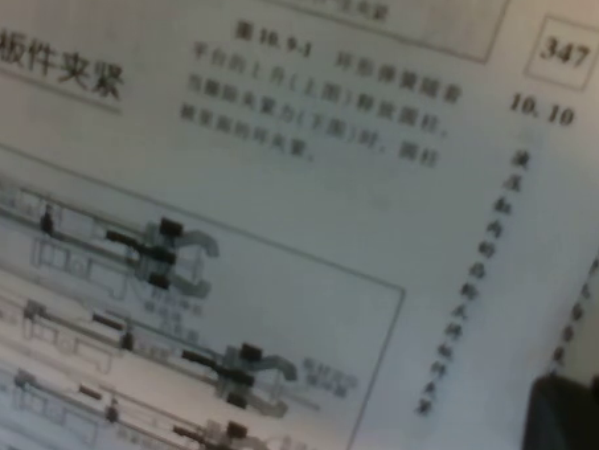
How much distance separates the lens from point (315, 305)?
0.129m

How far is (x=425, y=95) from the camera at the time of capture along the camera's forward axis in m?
0.118

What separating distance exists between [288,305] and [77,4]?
60mm

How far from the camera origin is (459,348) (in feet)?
0.412

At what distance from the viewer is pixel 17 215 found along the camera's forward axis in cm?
14.2

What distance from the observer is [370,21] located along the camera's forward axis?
117mm

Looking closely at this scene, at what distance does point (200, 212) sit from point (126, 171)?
1.5cm

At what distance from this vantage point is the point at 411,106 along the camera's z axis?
118mm

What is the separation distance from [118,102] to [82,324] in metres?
0.041

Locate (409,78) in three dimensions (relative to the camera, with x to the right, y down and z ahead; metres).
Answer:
(0.016, -0.021, 0.118)

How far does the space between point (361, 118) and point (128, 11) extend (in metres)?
0.041

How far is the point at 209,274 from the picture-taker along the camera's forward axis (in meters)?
0.133

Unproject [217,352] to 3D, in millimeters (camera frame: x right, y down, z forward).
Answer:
(-14, 22, 136)

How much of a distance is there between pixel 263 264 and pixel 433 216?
2.8cm

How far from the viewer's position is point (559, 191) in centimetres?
11.7

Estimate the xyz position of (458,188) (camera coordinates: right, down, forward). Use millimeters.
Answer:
(23, -5, 120)

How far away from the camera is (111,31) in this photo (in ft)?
0.423

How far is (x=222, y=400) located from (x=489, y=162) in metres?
0.060
